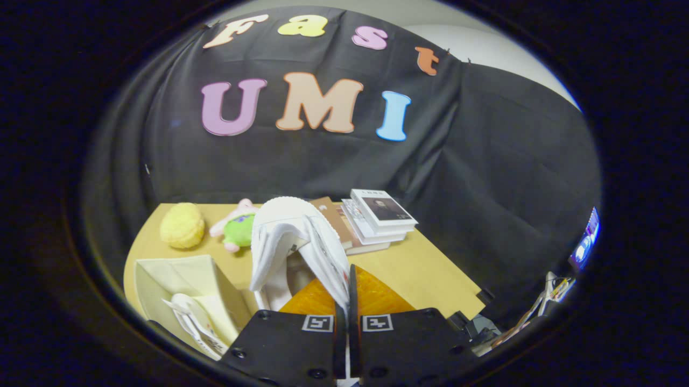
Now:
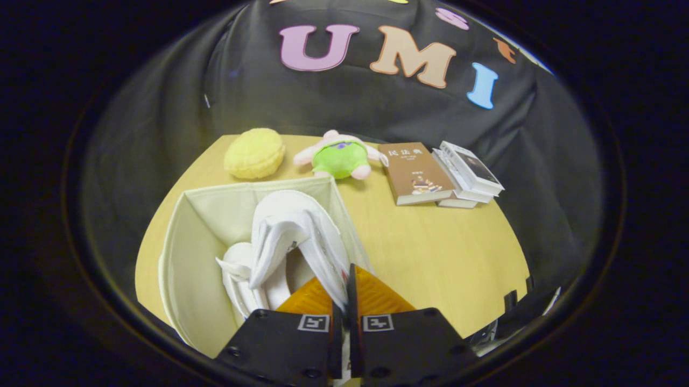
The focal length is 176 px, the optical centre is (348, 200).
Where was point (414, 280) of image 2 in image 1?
hidden
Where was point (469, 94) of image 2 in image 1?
[379, 131]
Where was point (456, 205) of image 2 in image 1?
[365, 250]
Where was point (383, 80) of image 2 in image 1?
[290, 137]
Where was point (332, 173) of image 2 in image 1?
[237, 243]
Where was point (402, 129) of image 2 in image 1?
[316, 183]
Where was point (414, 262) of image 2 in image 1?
hidden
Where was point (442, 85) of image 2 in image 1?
[350, 128]
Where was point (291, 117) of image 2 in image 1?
[216, 183]
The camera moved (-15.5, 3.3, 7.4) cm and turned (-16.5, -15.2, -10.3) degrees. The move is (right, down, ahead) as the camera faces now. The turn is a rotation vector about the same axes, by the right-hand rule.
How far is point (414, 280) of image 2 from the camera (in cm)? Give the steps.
Match in image 1: hidden, so can't triangulate
Depth: about 30.0 cm
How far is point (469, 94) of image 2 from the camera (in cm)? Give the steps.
Match in image 1: (379, 131)
Lens distortion: too large to triangulate
Depth: about 54.5 cm
